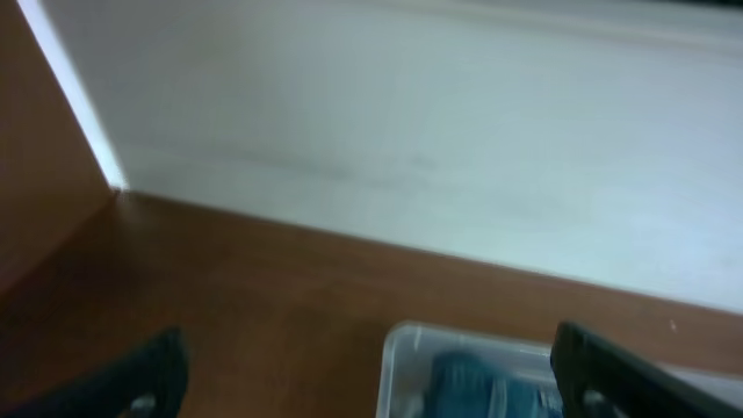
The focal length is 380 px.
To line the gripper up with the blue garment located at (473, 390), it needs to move 9 centimetres right.
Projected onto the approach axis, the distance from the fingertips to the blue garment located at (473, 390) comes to 16 centimetres.
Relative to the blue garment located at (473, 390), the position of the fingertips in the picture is higher.
